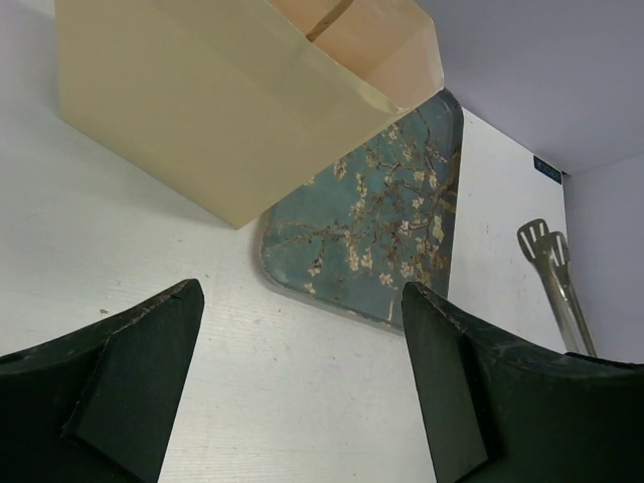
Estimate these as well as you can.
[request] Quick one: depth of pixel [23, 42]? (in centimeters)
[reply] Approx. 38.5 centimeters
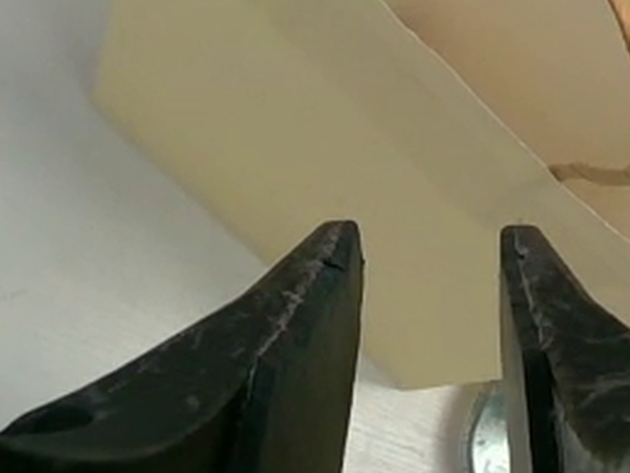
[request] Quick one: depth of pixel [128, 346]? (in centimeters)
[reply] Approx. 47.0 centimeters
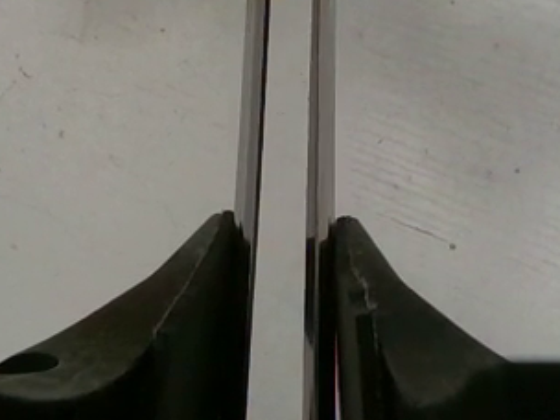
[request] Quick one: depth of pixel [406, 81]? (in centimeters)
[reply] Approx. 28.5 centimeters
